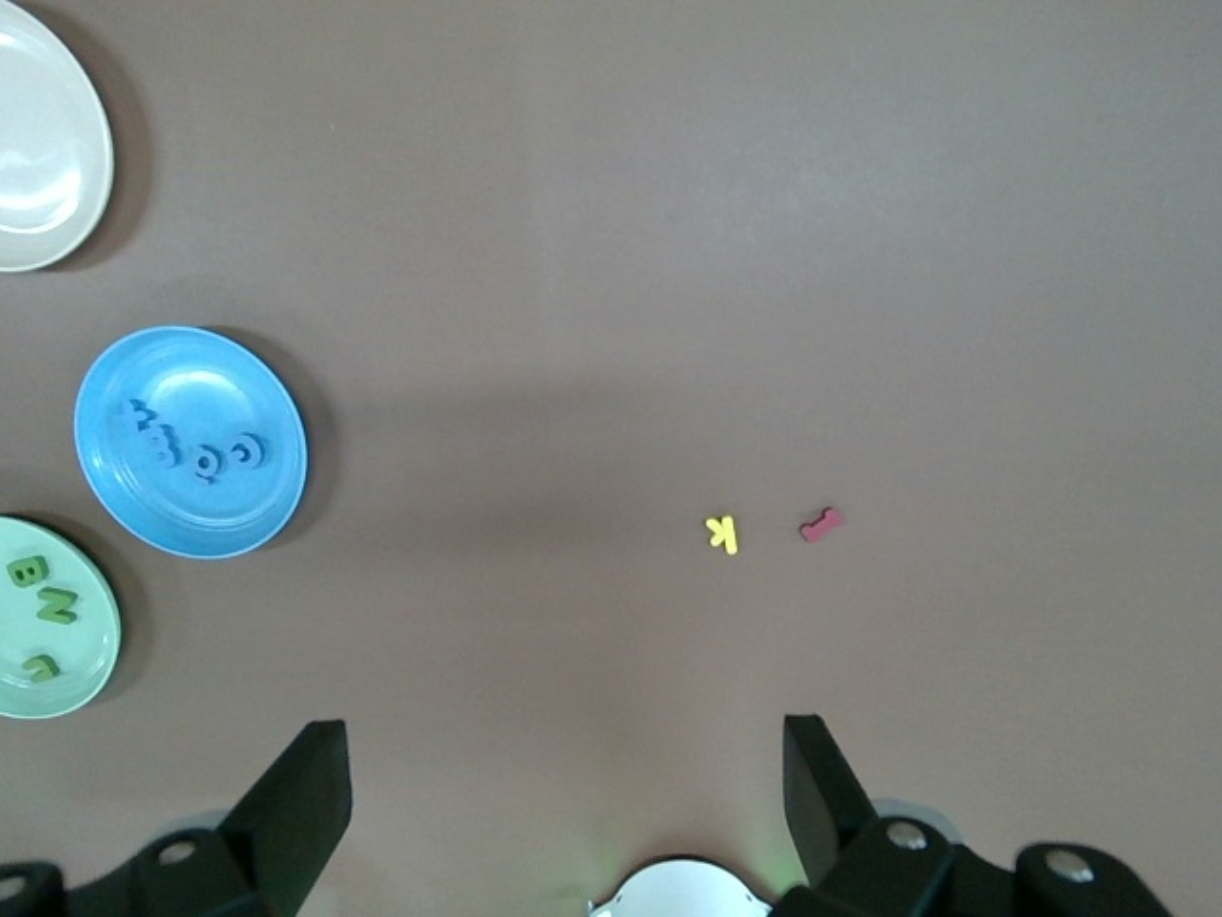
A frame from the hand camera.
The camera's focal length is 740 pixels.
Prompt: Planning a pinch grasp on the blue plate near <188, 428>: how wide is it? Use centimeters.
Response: 19.4 cm

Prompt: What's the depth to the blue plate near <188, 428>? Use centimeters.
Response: 62.4 cm

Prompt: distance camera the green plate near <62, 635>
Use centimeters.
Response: 68.0 cm

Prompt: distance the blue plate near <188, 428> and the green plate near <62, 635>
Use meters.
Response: 0.248 m

